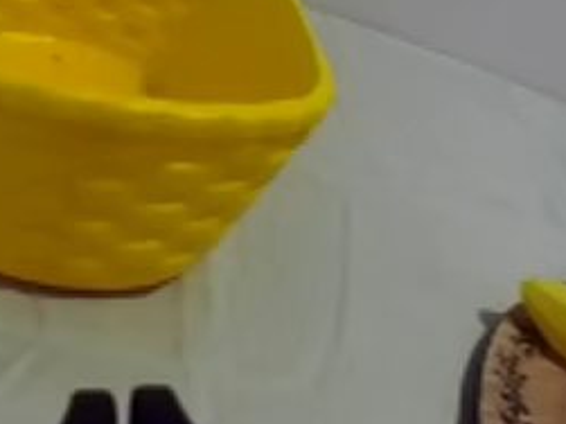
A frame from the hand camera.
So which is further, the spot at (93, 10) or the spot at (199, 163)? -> The spot at (93, 10).
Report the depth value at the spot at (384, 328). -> 44.9 cm.
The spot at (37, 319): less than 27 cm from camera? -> Nope.
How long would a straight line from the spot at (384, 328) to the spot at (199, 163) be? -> 16.2 cm.
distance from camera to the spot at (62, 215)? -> 33.6 cm.
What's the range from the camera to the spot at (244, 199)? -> 37.5 cm.
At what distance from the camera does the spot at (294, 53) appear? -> 40.4 cm.
